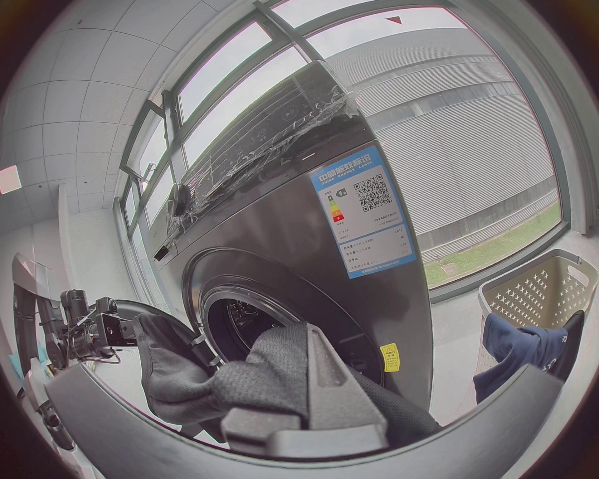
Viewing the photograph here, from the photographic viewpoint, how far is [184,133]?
1.256 m

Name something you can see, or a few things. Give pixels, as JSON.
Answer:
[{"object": "blue garment", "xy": [518, 349]}, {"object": "black garment", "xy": [262, 374]}, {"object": "laundry basket", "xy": [548, 286]}]

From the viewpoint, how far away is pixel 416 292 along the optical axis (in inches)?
5.13

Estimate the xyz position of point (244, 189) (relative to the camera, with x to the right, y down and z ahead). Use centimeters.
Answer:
(-6.5, -5.8, 17.8)

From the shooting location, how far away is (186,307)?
0.342 metres

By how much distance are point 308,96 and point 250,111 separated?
0.079m

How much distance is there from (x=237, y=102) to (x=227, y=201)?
4.617 feet

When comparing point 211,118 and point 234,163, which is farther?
point 211,118

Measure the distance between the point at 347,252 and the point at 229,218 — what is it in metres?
0.151

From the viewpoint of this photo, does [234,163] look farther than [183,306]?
No

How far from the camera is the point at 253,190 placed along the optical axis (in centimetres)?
17.4

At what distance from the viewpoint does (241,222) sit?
0.192 m

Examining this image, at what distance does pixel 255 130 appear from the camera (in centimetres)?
15.6

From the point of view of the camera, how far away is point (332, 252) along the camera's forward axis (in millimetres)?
156

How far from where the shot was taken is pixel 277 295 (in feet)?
0.686

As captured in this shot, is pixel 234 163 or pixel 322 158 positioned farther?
pixel 234 163

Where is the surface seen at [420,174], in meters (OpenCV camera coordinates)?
(0.635, -0.341, 0.701)

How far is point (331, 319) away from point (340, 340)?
1.41 inches
